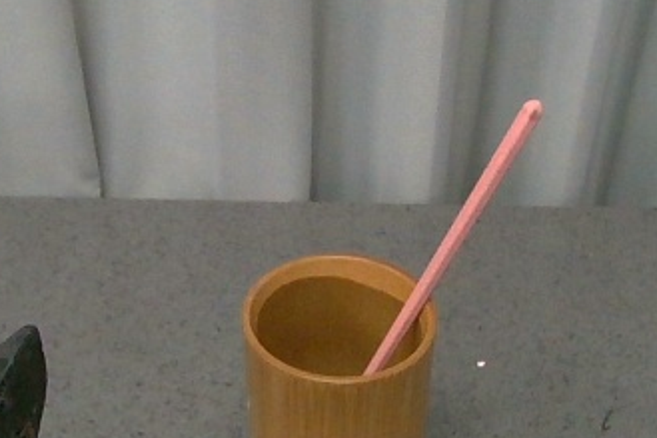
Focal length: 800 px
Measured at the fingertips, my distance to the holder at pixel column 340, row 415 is 228 millimeters.
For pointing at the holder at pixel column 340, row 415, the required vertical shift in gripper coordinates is down.
